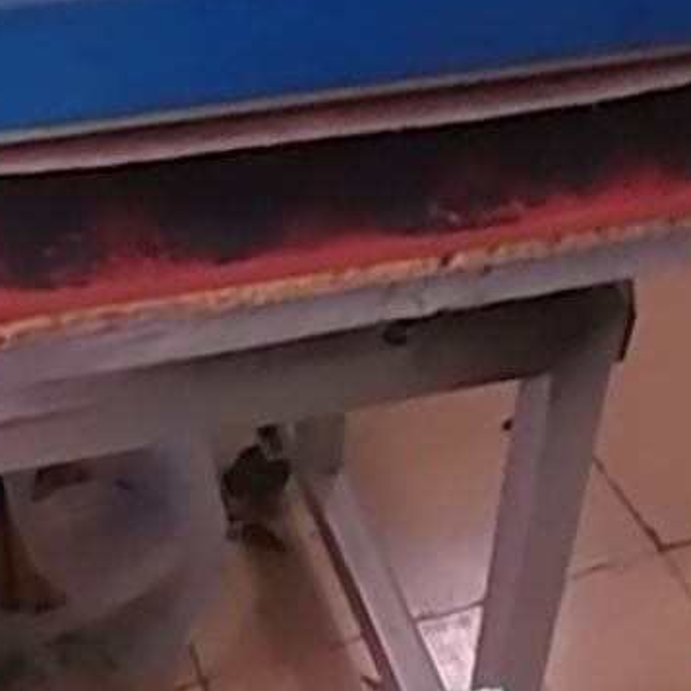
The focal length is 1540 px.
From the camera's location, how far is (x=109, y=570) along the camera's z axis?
1351mm

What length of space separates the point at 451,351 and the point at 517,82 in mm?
254

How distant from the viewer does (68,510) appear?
129.7 cm

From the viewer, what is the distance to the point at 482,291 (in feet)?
2.157

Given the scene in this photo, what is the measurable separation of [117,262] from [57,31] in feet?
0.399

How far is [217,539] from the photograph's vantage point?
1468mm

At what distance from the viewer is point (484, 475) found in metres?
1.605

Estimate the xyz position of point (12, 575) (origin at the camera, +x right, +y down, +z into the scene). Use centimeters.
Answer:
(-29.9, 20.7, 138.3)

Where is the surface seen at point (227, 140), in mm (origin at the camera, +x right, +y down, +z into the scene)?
(-43, -74, 566)

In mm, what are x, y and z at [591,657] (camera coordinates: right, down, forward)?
(251, 319, 1553)

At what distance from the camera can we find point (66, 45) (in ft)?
1.702

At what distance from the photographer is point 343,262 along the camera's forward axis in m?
0.619

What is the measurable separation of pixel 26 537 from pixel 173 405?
0.559m

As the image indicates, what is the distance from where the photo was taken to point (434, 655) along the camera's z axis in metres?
1.488

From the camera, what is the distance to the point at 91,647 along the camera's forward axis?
1462 millimetres
